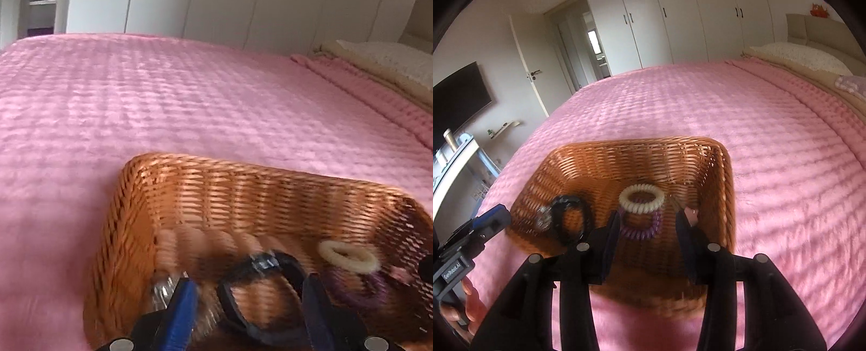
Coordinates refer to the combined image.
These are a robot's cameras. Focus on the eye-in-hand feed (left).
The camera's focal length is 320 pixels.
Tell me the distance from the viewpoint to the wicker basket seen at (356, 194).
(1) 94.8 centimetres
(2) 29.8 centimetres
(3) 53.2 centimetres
2

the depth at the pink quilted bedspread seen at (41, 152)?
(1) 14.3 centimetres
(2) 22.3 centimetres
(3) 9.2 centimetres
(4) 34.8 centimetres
4

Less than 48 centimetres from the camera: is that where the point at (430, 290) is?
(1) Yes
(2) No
1

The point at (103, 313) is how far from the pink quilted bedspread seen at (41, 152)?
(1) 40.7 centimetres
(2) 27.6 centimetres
2

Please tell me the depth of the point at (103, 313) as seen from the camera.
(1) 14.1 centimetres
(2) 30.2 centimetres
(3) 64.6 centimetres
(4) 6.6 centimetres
1

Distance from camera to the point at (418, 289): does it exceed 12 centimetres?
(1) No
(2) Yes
2

